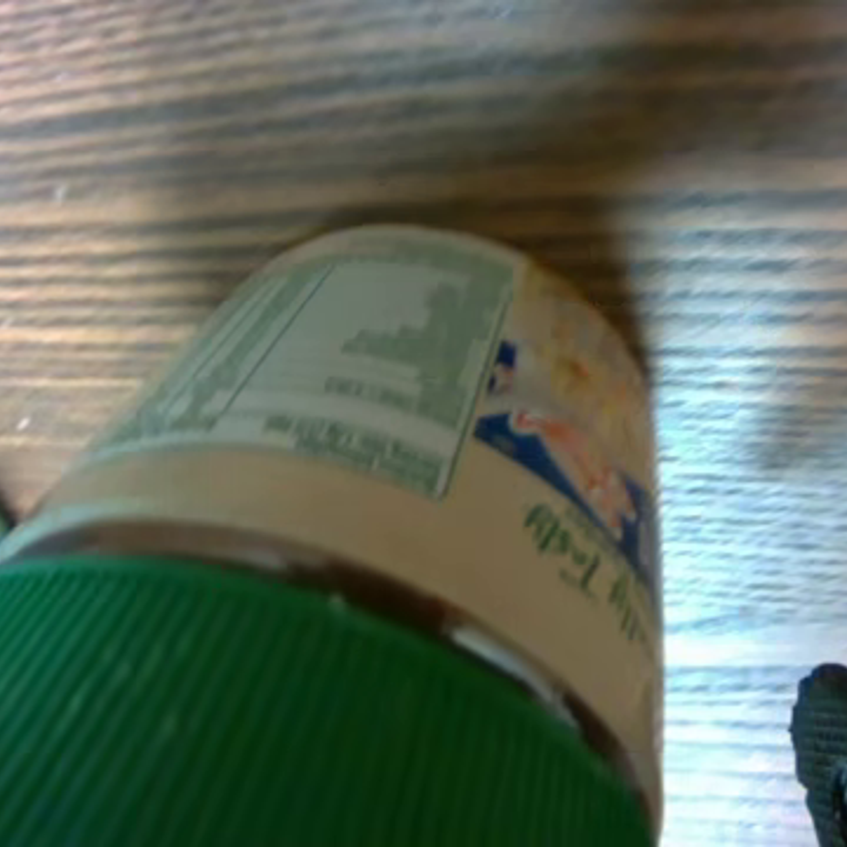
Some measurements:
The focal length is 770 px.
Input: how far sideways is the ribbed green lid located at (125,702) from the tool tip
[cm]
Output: Left: 2.0 cm
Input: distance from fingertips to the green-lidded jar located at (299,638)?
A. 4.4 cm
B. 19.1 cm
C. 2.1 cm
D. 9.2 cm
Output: A
